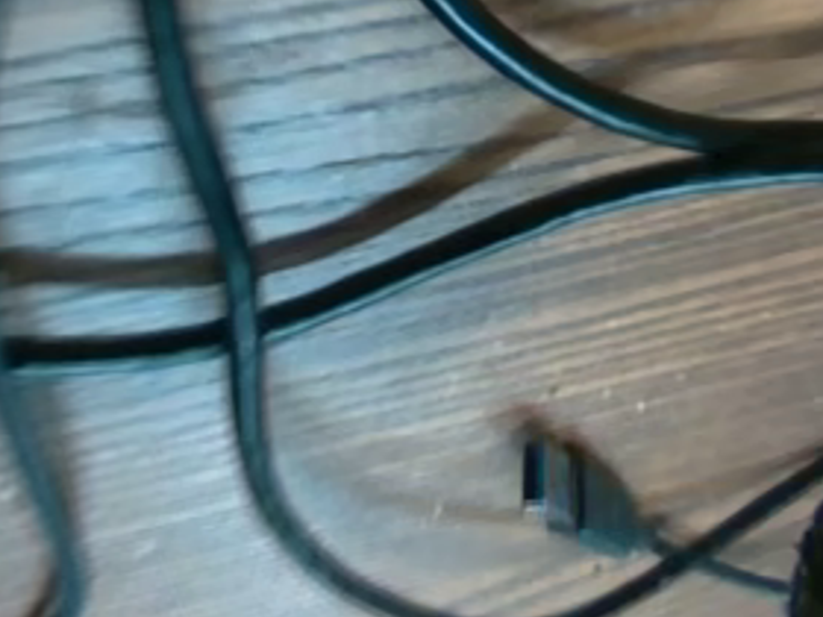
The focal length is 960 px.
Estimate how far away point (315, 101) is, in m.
0.12
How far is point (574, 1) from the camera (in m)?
0.12
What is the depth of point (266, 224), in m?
0.13
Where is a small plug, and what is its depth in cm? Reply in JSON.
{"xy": [574, 492], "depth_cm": 18.8}
